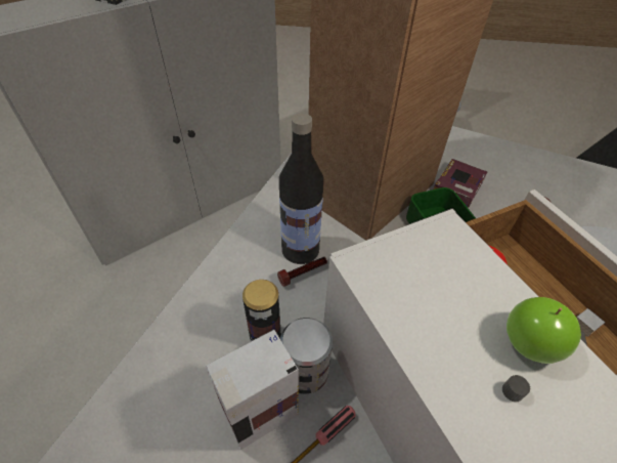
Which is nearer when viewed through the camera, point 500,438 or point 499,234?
point 500,438

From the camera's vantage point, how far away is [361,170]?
743mm

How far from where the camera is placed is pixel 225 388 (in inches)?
18.87

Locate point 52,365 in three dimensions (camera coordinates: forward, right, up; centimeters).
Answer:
(138.8, -86.1, -44.9)

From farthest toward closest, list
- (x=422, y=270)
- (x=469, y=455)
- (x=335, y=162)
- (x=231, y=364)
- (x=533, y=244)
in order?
1. (x=335, y=162)
2. (x=533, y=244)
3. (x=422, y=270)
4. (x=231, y=364)
5. (x=469, y=455)

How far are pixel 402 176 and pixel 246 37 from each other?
3.126 ft

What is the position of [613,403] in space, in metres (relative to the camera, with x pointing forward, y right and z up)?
(0.428, 0.315, -0.177)

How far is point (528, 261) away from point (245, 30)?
120.4cm

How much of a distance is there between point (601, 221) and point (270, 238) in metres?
0.71

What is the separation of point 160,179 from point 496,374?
141.3cm

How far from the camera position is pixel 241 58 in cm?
148.7

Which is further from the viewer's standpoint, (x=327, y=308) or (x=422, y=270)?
(x=327, y=308)

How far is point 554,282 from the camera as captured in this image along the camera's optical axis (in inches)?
25.62

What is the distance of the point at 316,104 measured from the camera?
0.73 meters

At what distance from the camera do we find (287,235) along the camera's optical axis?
2.478ft

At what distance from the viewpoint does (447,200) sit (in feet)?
2.93

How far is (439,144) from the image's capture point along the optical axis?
85.5cm
